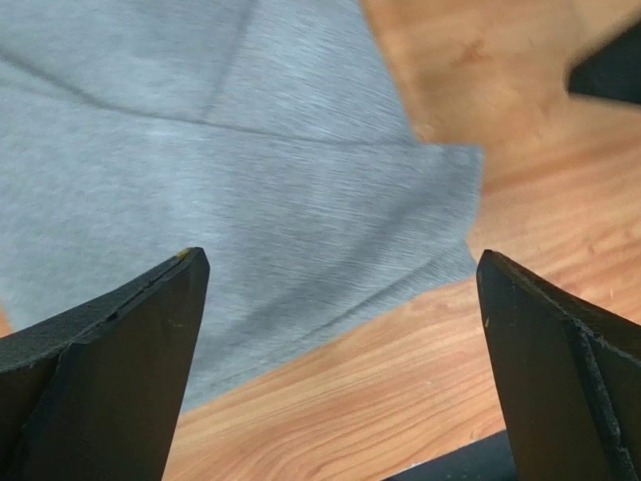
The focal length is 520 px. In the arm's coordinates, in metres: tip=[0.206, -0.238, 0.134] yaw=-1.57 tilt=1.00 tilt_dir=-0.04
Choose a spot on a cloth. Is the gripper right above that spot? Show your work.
Cloth: at (130, 61)
Going straight down, the gripper lands at: (327, 263)
Error right in the picture: about -0.108 m
Error up in the picture: about 0.106 m
Picture right, in the arm's axes = (cos(yaw), sin(yaw)) = (cos(-1.57), sin(-1.57)) = (0.001, -1.000)
Picture up, in the arm's axes = (-sin(yaw), cos(yaw)) = (1.000, 0.001)
Move = error right * picture right + error up * picture up = -0.108 * (0.001, -1.000) + 0.106 * (1.000, 0.001) = (0.106, 0.108) m
New position = tip + move = (0.206, -0.238) + (0.106, 0.108) = (0.312, -0.130) m
Length of the move = sqrt(0.106^2 + 0.108^2) = 0.151 m
Lined up (within 0.02 m)? 0.151 >= 0.02, so no
